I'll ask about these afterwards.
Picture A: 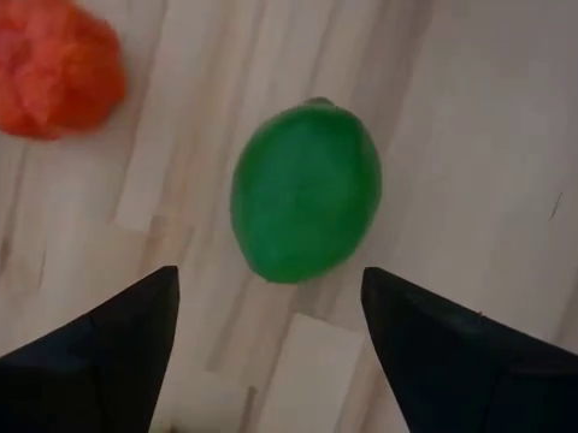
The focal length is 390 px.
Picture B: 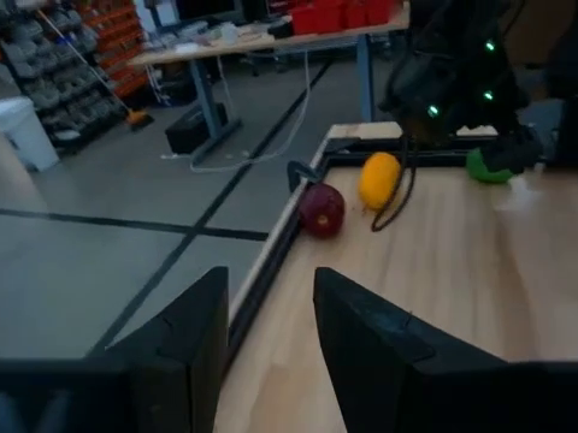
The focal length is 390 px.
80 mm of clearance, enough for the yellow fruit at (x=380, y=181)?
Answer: Yes
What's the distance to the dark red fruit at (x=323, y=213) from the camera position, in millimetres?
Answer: 528
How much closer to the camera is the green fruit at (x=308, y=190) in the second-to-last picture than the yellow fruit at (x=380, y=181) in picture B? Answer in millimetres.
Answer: 401
